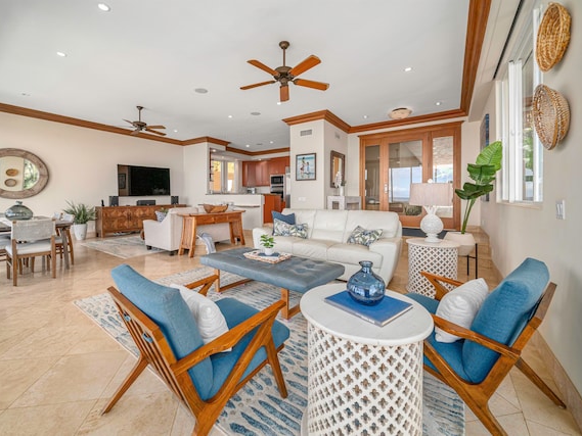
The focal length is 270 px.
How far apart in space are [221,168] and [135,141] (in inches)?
115

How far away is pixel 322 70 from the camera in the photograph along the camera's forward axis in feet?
13.0

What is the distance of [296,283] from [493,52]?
360 cm

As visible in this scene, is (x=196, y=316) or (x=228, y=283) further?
(x=228, y=283)

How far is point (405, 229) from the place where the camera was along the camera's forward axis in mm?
6683

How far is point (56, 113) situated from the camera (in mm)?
5686

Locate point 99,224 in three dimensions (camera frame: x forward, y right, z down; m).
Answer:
(6.43, -4.77, 0.15)

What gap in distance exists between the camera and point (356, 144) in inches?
285

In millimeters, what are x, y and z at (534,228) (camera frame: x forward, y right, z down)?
(2162, 1857, 78)

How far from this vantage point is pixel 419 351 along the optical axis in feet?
3.52

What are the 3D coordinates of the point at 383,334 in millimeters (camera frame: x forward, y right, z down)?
(1025, 341, 436)

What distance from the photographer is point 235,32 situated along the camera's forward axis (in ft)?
9.71

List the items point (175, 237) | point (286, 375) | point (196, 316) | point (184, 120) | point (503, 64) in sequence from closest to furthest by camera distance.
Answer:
point (196, 316) < point (286, 375) < point (503, 64) < point (175, 237) < point (184, 120)

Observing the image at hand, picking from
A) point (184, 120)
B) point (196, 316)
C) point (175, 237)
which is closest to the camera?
point (196, 316)

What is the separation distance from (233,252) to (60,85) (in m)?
4.25

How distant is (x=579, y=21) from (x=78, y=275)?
16.8 ft

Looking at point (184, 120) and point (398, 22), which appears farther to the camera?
point (184, 120)

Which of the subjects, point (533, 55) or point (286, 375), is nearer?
point (286, 375)

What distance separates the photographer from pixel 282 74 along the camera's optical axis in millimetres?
3303

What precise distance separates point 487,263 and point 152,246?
559cm

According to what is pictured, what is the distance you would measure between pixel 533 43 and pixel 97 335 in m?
4.44

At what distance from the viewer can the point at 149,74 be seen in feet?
12.8

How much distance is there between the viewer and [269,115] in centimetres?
609
